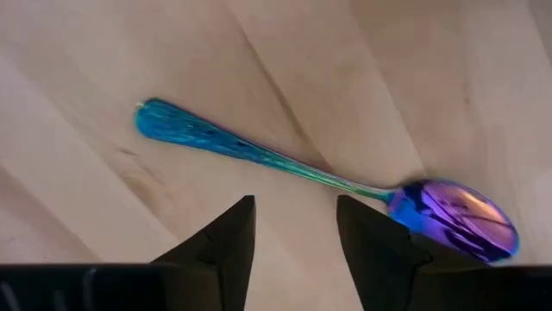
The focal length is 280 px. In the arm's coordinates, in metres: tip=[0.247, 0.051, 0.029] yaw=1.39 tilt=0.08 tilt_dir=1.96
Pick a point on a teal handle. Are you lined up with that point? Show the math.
Teal handle: at (285, 162)
Going straight down, the gripper lands at: (290, 169)
Error right in the image ≈ -0.003 m
Error up in the image ≈ 0.004 m
Image right, in the arm's axes = (cos(yaw), sin(yaw)) = (cos(1.39), sin(1.39)) = (0.180, 0.984)
Image up, in the arm's axes = (-sin(yaw), cos(yaw)) = (-0.984, 0.180)
Move = error right · image right + error up · image up = -0.003 · (0.180, 0.984) + 0.004 · (-0.984, 0.180) = (-0.004, -0.002) m
New position = tip + move = (0.247, 0.051) + (-0.004, -0.002) = (0.243, 0.049) m
Distance to move = √((-0.004)² + (-0.002)²) = 0.004 m
Lined up (within 0.02 m)? 0.004 < 0.02, so yes
